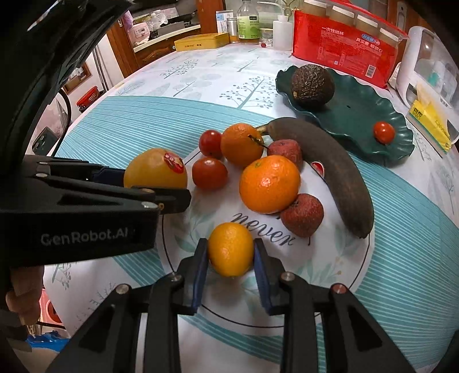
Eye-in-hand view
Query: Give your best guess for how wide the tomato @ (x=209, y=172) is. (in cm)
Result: 3.0 centimetres
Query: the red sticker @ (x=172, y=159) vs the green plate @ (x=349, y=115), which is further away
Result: The green plate
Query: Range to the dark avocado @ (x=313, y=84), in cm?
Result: 16.3 centimetres
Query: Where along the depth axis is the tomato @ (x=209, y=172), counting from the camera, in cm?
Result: 14.0 centimetres
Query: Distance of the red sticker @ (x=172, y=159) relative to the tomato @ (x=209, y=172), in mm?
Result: 31 millimetres
